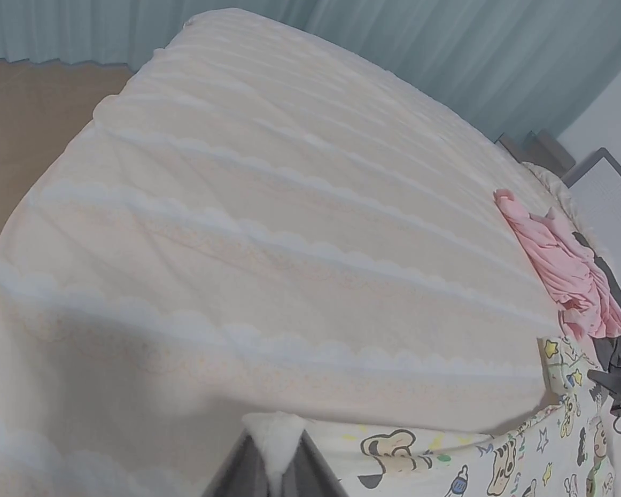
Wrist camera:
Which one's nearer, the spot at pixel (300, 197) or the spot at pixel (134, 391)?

spot at pixel (134, 391)

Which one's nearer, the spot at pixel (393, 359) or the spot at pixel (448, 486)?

spot at pixel (448, 486)

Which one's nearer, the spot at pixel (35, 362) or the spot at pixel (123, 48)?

spot at pixel (35, 362)

